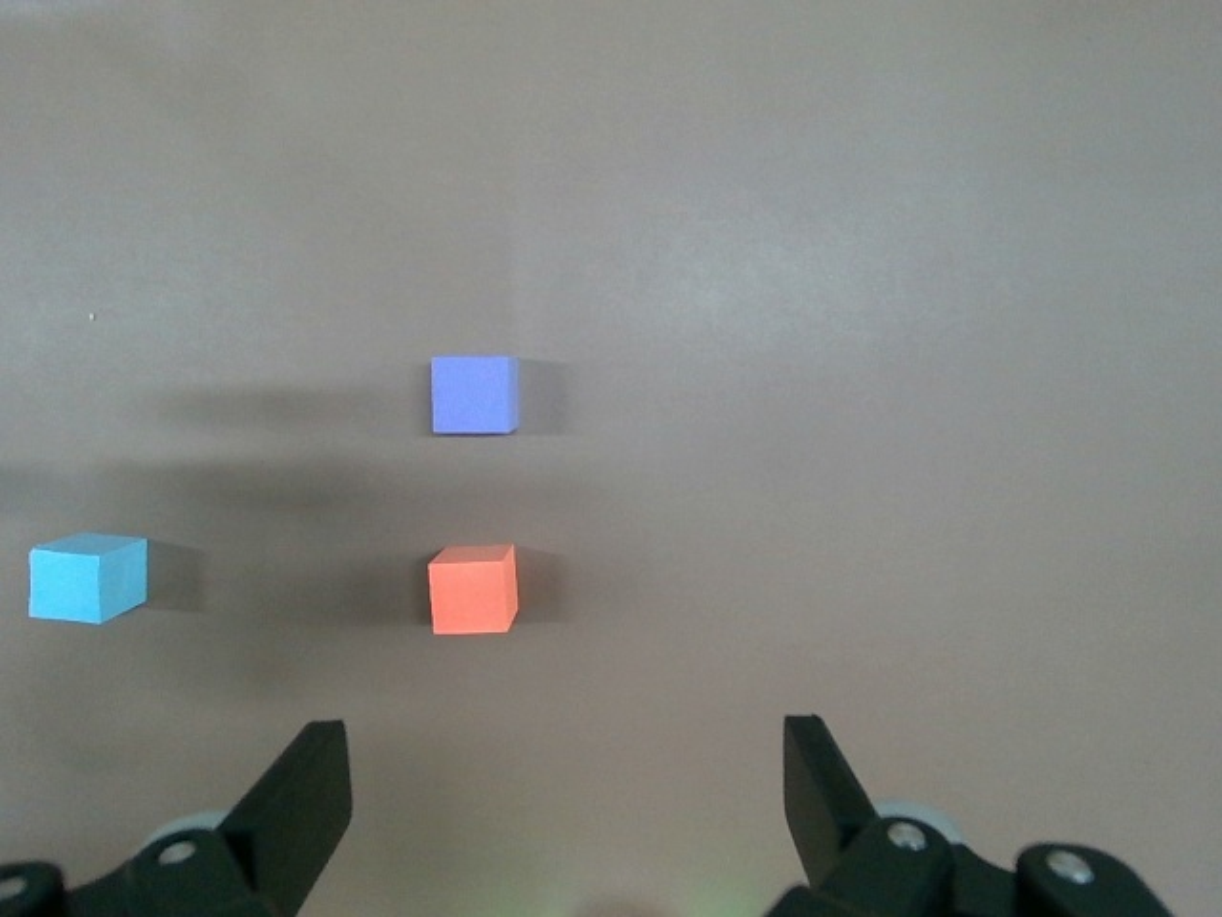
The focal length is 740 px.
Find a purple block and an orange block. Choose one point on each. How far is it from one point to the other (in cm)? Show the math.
Purple block: at (476, 396), depth ≈ 58.3 cm
Orange block: at (472, 587), depth ≈ 60.5 cm
Gap in the image plane ≈ 15.5 cm
Depth gap = 60.5 - 58.3 = 2.2 cm
Straight-line distance = sqrt(gap in the image plane^2 + depth gap^2) = sqrt(15.5^2 + 2.2^2) = 15.7 cm
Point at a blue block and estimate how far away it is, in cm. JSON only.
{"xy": [88, 575], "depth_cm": 61.0}
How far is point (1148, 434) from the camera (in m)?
0.631
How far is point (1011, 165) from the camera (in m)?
0.604
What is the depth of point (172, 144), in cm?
61.9
